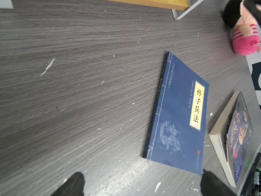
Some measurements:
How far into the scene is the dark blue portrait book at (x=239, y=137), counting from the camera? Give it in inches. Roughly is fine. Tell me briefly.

Around 14 in.

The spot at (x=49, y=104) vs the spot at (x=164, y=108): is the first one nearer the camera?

yes

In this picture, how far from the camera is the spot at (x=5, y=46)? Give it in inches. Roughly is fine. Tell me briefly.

About 6 in.

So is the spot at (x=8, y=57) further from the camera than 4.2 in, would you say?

yes

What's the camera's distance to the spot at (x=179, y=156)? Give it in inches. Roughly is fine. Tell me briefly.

It's about 9 in away.

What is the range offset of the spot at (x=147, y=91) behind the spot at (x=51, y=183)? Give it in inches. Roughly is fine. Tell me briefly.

3 in more distance.

